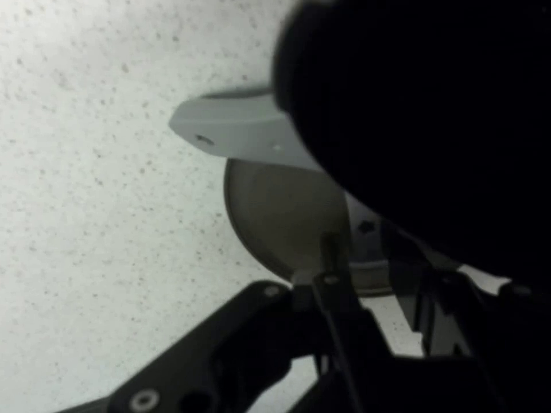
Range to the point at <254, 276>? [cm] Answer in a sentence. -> From where the picture was taken, the point at <254, 276> is about 20.9 centimeters away.
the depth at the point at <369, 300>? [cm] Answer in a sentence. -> The depth of the point at <369, 300> is 21.2 centimeters.
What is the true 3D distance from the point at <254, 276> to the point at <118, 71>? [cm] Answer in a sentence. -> The point at <254, 276> and the point at <118, 71> are 11.1 centimeters apart.
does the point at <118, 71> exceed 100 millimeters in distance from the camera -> yes
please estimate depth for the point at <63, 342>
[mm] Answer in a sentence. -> The distance from the camera to the point at <63, 342> is 258 millimeters.
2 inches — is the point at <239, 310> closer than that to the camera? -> no
